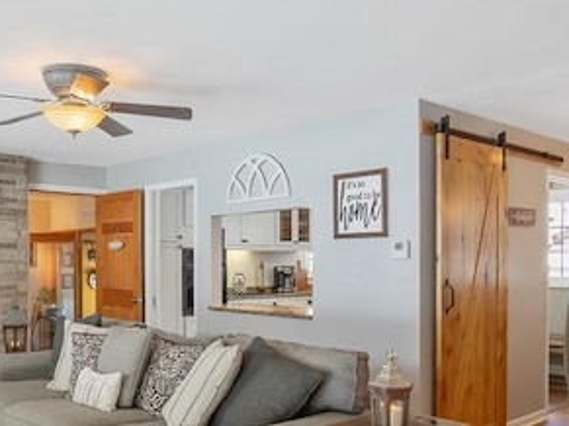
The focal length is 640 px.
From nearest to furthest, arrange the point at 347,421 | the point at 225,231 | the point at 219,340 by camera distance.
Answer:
the point at 347,421
the point at 219,340
the point at 225,231

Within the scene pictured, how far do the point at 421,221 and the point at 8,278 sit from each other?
3.96 m

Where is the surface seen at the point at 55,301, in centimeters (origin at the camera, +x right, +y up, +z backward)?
(-346, -134, -930)

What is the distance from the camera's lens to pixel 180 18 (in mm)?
2743

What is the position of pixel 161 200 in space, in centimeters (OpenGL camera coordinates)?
(-123, 12, -624)

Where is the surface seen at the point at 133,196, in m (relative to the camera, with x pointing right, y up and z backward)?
(-1.50, 0.16, -6.25)

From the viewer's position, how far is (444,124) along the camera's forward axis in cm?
418

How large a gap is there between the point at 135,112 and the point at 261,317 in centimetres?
226

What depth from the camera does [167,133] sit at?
5109 millimetres

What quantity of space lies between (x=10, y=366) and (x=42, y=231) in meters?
5.42

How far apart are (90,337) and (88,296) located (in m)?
5.42

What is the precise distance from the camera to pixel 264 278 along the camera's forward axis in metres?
5.79

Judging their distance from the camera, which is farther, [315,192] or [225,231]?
[225,231]

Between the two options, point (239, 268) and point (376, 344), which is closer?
point (376, 344)

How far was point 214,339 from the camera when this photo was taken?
141 inches

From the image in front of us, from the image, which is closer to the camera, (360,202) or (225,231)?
(360,202)

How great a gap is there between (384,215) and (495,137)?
114 centimetres

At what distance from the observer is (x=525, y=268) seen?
506cm

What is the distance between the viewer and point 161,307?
20.2 ft

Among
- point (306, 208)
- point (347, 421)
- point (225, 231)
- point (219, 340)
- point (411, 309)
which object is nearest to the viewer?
point (347, 421)

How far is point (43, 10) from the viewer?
262 cm

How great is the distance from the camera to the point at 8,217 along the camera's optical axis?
19.4 ft

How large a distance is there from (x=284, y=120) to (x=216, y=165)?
3.42 ft
